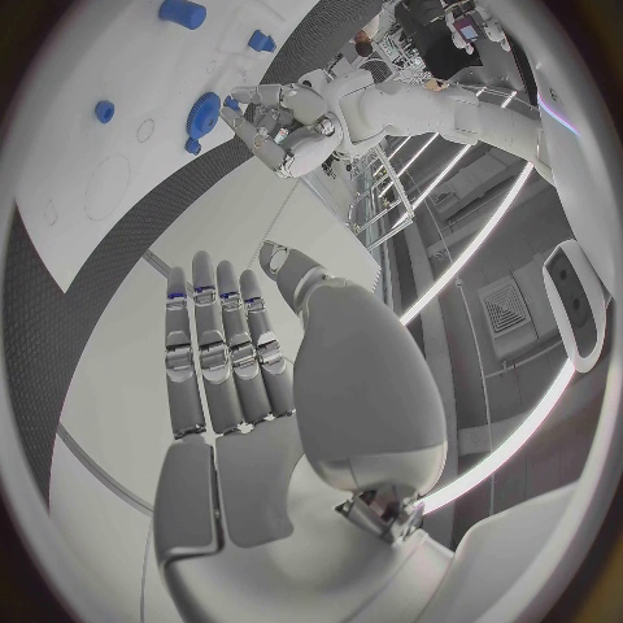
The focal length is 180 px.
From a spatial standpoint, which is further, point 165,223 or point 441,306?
point 441,306

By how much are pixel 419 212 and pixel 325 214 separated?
232.0cm

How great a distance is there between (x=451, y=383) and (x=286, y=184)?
2027mm

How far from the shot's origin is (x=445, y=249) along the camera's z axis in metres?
1.73

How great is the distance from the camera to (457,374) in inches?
54.57

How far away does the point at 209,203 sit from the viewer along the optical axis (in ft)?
2.50

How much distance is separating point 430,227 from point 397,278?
34.61 inches

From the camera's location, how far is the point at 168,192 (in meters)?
0.22

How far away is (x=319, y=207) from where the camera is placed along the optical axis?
1.06 m

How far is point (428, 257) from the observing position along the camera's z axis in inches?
78.29

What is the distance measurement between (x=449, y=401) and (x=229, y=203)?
7.378 ft

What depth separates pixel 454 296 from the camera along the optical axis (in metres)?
1.64

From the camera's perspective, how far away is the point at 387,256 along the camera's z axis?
221.5 cm

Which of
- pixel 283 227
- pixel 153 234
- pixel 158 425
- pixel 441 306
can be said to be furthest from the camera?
pixel 441 306

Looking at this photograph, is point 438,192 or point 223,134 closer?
point 223,134

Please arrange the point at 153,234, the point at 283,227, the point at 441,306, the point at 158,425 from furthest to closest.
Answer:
the point at 441,306
the point at 283,227
the point at 158,425
the point at 153,234

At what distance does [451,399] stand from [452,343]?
1.648 feet

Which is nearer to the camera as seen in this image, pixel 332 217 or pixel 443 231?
pixel 332 217

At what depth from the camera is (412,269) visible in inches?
84.13

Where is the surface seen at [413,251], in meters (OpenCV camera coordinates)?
(1.542, -0.700, 2.175)

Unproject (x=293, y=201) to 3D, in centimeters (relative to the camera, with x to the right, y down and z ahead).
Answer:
(-6.9, -53.5, 98.2)

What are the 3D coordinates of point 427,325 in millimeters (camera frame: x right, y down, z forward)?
(1453, 122, 1792)

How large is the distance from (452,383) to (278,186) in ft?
6.76
